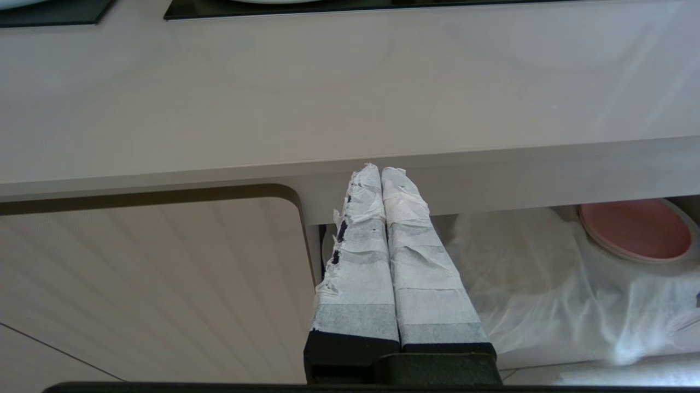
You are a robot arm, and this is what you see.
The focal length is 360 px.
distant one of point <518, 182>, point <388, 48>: point <388, 48>
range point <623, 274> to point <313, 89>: 69.0 cm
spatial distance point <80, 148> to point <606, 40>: 54.8 cm
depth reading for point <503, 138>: 29.6 cm
